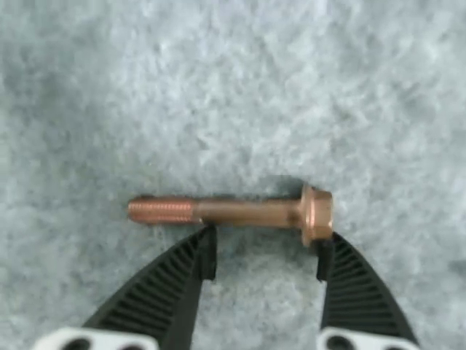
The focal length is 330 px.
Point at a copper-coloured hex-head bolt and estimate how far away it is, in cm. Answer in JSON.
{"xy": [308, 213], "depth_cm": 10.3}
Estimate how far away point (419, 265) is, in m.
0.114
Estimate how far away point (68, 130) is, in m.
0.121
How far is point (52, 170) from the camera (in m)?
0.128
